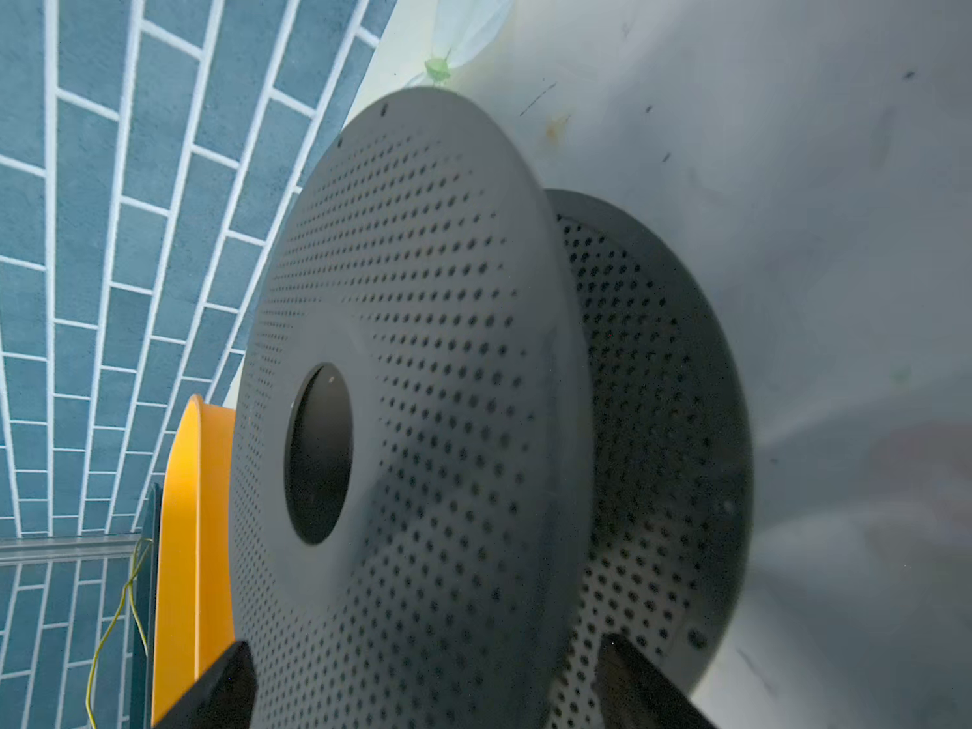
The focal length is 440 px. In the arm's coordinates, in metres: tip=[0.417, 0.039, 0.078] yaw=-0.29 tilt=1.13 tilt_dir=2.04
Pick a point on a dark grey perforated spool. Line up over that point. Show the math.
Dark grey perforated spool: pixel (428, 406)
Going straight down, the gripper lands at: (416, 661)
Gap right in the image ≈ 0.013 m
Gap up in the image ≈ 0.050 m
Image right, in the arm's axes = (cos(yaw), sin(yaw)) = (cos(-0.29), sin(-0.29)) = (0.958, -0.286)
Image up, in the arm's axes = (-sin(yaw), cos(yaw)) = (0.286, 0.958)
Move = gap right · image right + gap up · image up = 0.013 · (0.958, -0.286) + 0.050 · (0.286, 0.958) = (0.027, 0.044) m
New position = tip + move = (0.417, 0.039) + (0.027, 0.044) = (0.444, 0.083) m
Length of the move = √(0.027² + 0.044²) = 0.052 m
Lined up before the move (within 0.02 m)? 0.052 ≥ 0.02, so no
